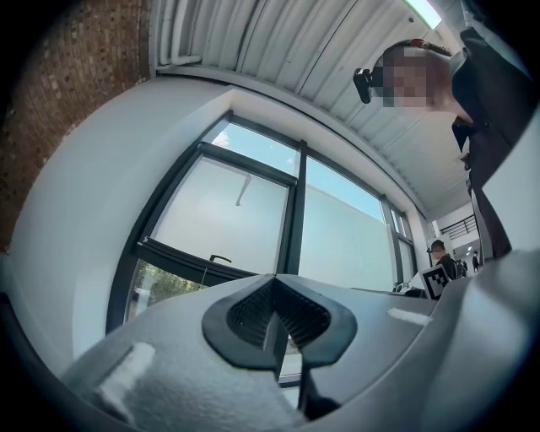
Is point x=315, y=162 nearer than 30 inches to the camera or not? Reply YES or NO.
NO
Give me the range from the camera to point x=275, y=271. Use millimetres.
around 736 millimetres
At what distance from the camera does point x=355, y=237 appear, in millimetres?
around 1135 millimetres
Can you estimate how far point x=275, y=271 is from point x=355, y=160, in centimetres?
around 160.4 centimetres
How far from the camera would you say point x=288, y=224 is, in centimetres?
around 84.4 centimetres
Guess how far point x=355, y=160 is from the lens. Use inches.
around 54.9 inches
